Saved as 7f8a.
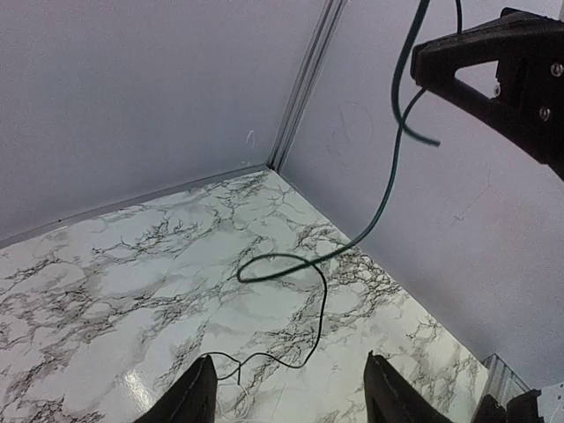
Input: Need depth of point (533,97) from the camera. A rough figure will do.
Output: 10 cm
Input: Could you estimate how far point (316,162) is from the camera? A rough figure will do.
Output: 72 cm
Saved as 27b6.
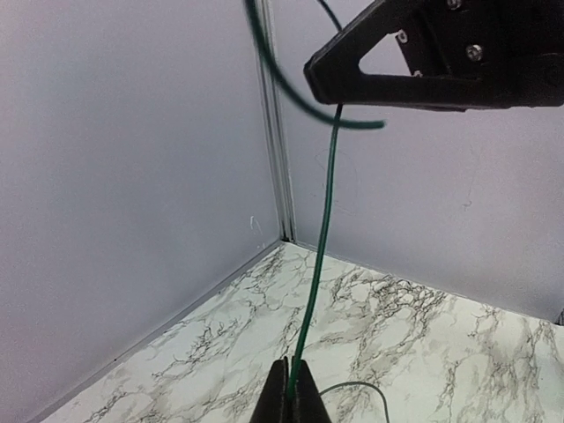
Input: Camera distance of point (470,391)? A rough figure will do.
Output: 34 cm
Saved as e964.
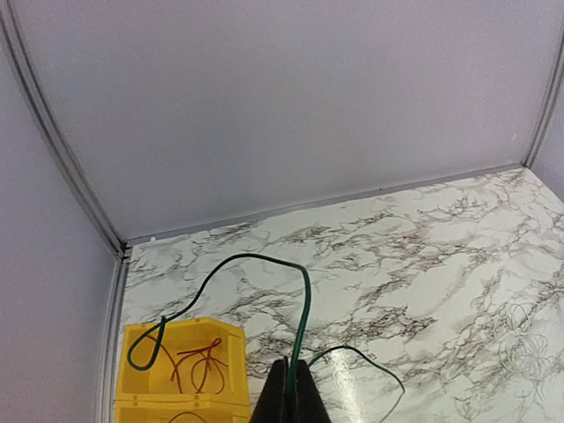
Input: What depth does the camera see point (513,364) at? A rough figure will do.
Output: 34 cm
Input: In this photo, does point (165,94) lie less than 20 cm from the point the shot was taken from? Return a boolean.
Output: false
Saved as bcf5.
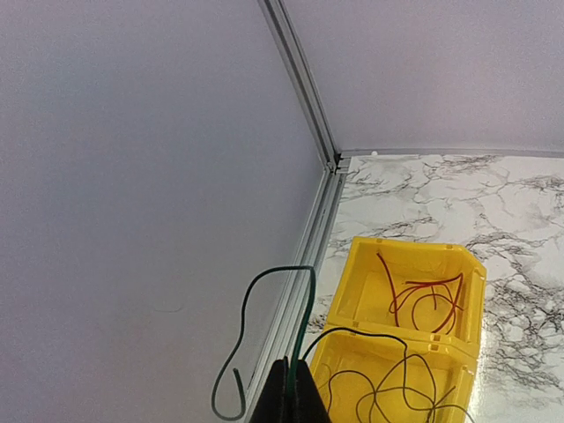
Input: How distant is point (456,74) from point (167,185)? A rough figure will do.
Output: 47 cm
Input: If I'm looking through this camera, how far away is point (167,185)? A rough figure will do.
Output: 29 cm
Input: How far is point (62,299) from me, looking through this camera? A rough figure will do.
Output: 18 cm
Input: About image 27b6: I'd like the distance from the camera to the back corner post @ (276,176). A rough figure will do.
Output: 74 cm
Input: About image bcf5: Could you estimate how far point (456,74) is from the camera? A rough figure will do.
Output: 41 cm
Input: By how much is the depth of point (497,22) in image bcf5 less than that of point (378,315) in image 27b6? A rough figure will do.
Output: 20 cm
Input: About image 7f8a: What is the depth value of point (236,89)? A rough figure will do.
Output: 55 cm
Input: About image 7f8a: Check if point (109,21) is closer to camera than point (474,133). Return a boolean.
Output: true
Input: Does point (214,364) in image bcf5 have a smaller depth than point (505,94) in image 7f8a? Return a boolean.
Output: false
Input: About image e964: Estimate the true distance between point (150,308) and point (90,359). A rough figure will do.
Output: 17 cm
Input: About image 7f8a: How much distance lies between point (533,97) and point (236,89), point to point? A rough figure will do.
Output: 54 cm
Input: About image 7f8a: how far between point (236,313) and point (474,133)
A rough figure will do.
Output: 50 cm
